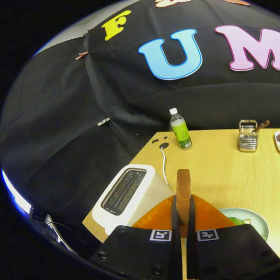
For my depth test, please say which of the round plate @ [257, 221] and the point at [229, 112] is the farther object. Reply in plain English.
The point at [229, 112], I'd say.
How much distance separates the camera from the point at [124, 72] (centimeters)? Reply in plain English.
72.1 cm from the camera.
Where along the depth axis is the point at [229, 126], counting from the camera (centimeters)? Reply in plain English.
Around 55.7 cm.
Could you work out the distance between the point at [110, 188] and the round plate @ [257, 221] (centimeters)? Reply in plain English.
Just about 37.2 cm.
Which object, the point at [110, 188] or the point at [208, 111], has more distance to the camera? Reply in plain English.
I'd go with the point at [208, 111].
